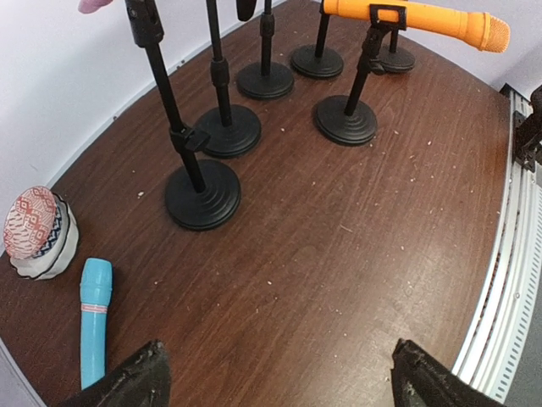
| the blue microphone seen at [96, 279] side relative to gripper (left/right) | Left. |
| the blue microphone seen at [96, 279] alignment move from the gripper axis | Left 23.7 cm, down 12.0 cm. |
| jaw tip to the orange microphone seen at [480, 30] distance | 36.2 cm. |
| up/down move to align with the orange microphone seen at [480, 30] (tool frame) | Up 18.2 cm. |
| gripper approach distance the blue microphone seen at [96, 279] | 18.2 cm. |
